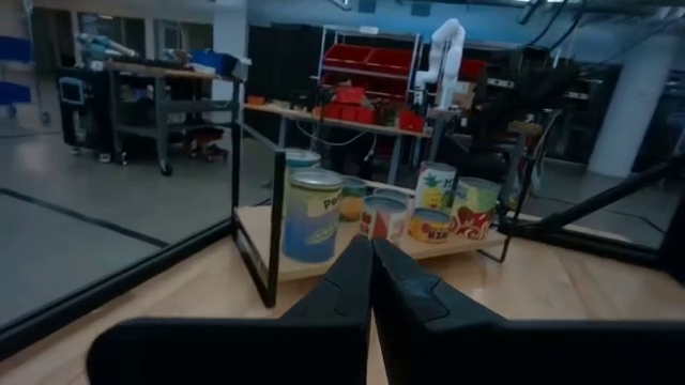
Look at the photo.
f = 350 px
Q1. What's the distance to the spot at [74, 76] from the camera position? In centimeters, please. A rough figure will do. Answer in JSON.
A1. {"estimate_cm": 340}

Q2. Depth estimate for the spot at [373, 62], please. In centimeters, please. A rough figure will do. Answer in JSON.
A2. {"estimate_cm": 369}

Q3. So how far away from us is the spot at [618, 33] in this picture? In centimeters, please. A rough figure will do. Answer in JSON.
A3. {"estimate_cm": 415}

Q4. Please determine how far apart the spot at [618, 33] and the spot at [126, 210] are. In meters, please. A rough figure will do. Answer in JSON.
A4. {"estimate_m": 5.57}

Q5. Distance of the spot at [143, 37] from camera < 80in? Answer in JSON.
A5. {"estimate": false}

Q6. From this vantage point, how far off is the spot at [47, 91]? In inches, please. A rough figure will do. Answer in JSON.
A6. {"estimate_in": 164}

